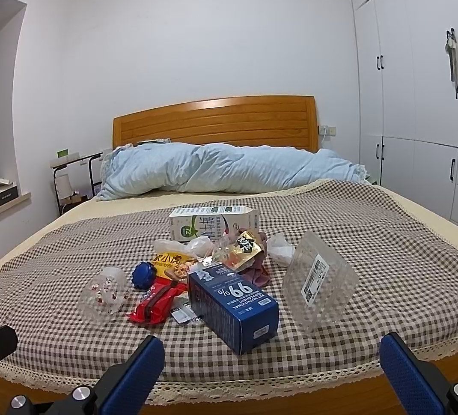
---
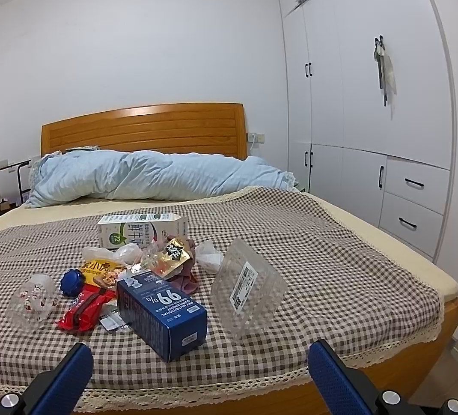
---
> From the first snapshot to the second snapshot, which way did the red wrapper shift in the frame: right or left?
left
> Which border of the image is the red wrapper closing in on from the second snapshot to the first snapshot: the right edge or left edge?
right edge
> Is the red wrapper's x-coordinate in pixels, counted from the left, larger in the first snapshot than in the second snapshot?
yes
